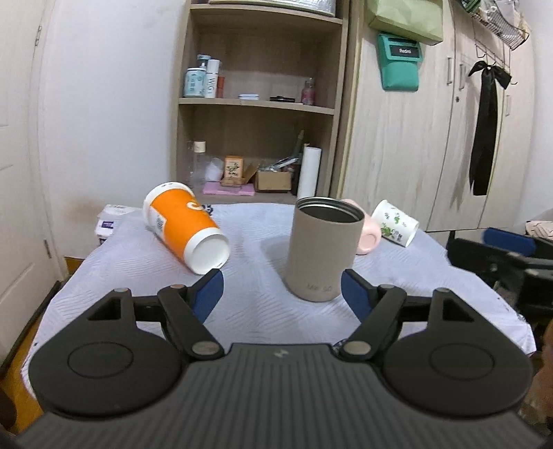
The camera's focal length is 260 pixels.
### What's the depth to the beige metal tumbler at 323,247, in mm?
248 millimeters, roughly.

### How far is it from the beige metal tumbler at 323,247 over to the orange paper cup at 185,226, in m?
That's roughly 0.162 meters.

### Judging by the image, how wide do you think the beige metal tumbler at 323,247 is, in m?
Maybe 0.071 meters.

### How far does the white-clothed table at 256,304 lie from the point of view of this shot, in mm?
It's about 262 millimeters away.

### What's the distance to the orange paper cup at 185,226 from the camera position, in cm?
29.2 centimeters, roughly.

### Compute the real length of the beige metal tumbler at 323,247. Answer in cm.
It's about 11.8 centimeters long.

